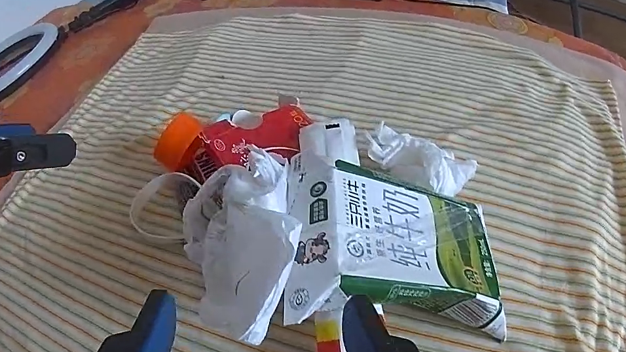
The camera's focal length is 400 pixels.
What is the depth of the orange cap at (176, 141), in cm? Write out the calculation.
Physical size ~ 4.6 cm
Endpoints: (164, 167), (189, 113)
Apparent size = sqrt((189 - 164)**2 + (167 - 113)**2) = 60 px
Depth = focal length * physical size / apparent size = 400 * 4.6 / 60 = 30.7 cm
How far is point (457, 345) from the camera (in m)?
0.20
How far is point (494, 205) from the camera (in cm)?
25.6
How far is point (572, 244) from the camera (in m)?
0.22
